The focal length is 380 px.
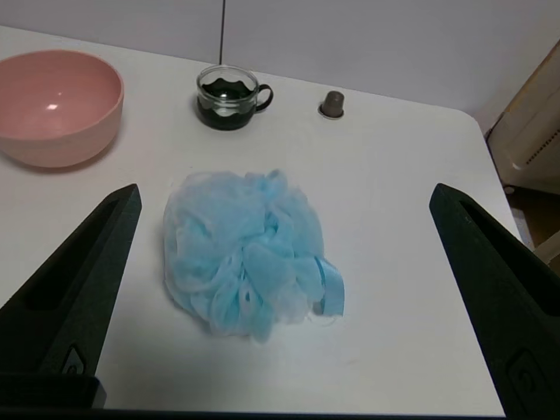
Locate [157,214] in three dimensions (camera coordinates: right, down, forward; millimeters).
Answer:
(-127, 5, 381)

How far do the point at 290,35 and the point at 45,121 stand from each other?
33.3cm

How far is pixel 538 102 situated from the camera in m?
1.426

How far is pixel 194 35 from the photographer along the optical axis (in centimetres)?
53.3

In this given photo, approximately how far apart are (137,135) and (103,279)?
398 mm

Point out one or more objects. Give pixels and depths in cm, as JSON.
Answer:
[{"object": "blue bath pouf", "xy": [245, 250], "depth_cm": 25.7}]

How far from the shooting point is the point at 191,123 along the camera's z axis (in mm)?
474

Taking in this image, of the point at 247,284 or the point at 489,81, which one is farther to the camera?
the point at 489,81

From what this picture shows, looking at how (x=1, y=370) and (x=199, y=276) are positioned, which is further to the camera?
(x=199, y=276)

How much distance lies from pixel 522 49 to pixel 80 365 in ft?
2.013

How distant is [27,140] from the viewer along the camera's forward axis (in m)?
0.320

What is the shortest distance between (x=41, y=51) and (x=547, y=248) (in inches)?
60.09

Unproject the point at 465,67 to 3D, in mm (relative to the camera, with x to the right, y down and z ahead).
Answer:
(253, -195, 538)

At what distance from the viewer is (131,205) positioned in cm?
10.8

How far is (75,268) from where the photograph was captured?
0.082 metres

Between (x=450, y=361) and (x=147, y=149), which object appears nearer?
(x=450, y=361)

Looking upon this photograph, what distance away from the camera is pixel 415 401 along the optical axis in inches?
12.35

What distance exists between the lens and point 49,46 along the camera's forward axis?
1.727ft
